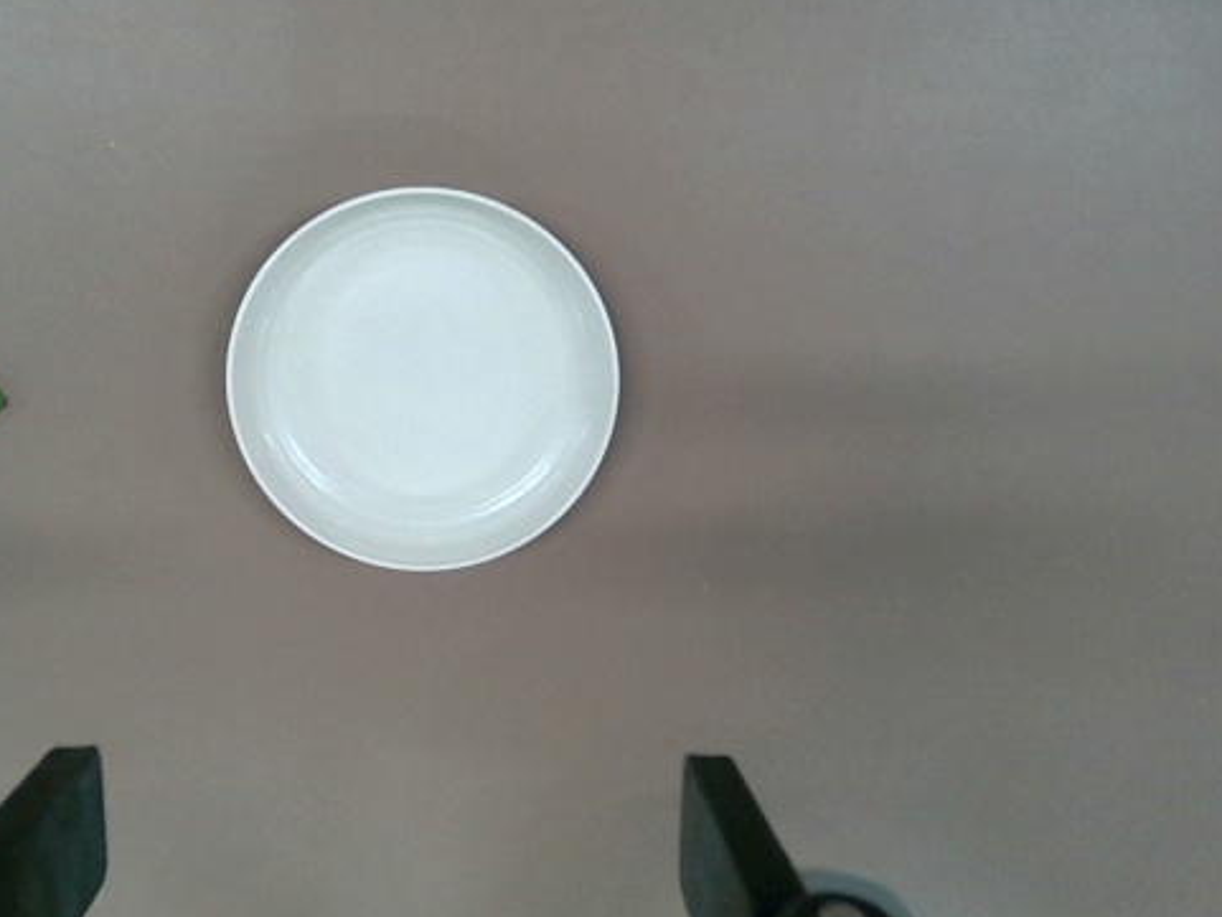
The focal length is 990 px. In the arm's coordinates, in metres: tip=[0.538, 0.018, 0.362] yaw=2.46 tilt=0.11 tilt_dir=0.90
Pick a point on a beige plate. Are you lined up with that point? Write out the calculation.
Beige plate: at (423, 379)
Where the gripper would land: (437, 376)
Error right in the picture ≈ -0.008 m
Error up in the picture ≈ -0.001 m
Picture right, in the arm's axes = (cos(yaw), sin(yaw)) = (cos(2.46), sin(2.46)) = (-0.777, 0.630)
Picture up, in the arm's axes = (-sin(yaw), cos(yaw)) = (-0.630, -0.777)
Move = error right × picture right + error up × picture up = -0.008 × (-0.777, 0.630) + (-0.001) × (-0.630, -0.777) = (0.007, -0.004) m
Goal = tip + move = (0.538, 0.018) + (0.007, -0.004) = (0.545, 0.014) m
Distance to move = √(0.007² + (-0.004)²) = 0.008 m
Lined up (within 0.02 m)? 0.008 < 0.02, so yes
